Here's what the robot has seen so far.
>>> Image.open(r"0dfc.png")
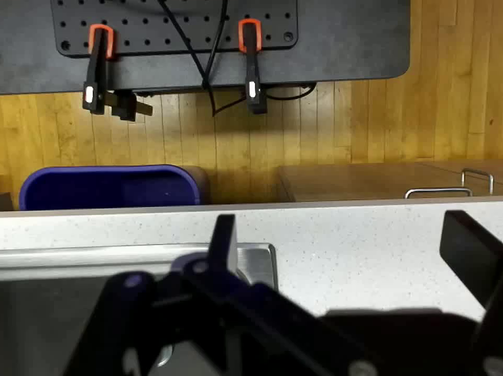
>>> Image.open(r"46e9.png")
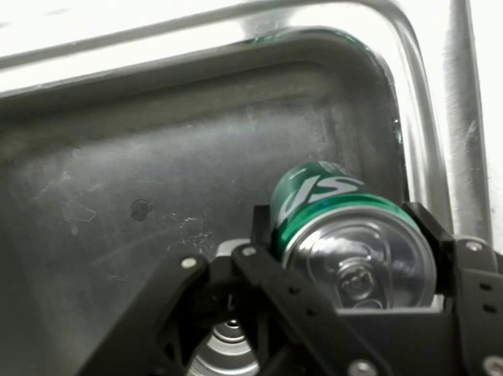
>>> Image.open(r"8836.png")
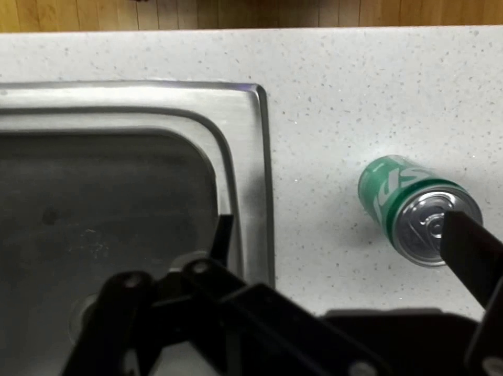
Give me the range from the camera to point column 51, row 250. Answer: 51 centimeters.
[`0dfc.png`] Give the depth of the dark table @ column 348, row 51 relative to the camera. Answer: About 49 centimeters.
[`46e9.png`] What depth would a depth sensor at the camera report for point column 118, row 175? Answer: Maybe 39 centimeters.
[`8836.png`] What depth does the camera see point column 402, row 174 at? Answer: Point column 402, row 174 sits about 26 centimeters away.
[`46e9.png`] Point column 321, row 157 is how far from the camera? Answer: Roughly 37 centimeters from the viewpoint.
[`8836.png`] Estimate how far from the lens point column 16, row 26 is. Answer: Its depth is about 116 centimeters.
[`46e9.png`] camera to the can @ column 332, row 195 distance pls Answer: About 15 centimeters from the camera.
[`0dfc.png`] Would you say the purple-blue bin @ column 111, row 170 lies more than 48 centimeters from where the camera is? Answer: Yes.
